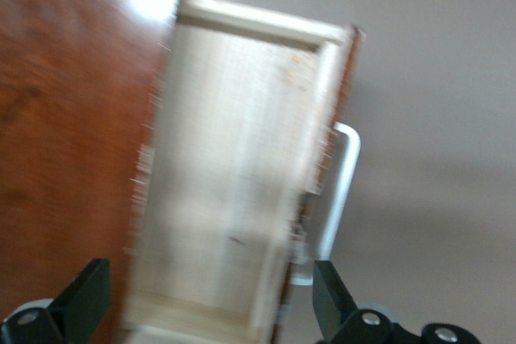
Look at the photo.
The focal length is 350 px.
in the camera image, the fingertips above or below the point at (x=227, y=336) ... above
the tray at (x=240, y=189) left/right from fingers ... right by 1.7 cm
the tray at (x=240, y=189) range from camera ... 36.6 cm
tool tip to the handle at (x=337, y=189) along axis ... 17.1 cm
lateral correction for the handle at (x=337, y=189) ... right
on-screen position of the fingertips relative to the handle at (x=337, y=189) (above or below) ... below
